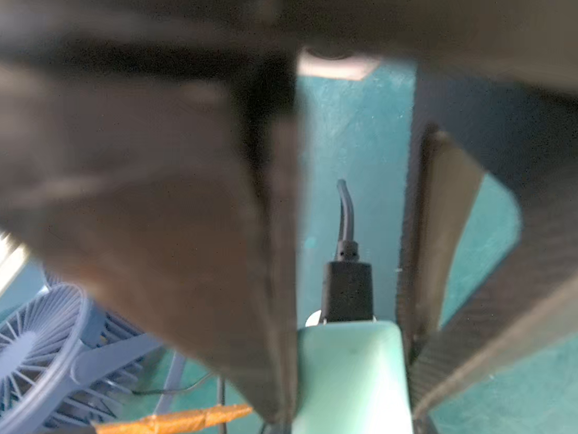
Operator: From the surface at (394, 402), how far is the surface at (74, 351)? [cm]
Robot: 26.1 cm
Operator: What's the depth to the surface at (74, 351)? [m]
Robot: 0.270 m
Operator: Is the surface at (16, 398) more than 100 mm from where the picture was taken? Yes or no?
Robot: Yes
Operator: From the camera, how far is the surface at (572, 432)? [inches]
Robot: 6.3 in
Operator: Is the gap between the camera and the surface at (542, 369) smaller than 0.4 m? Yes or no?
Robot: Yes
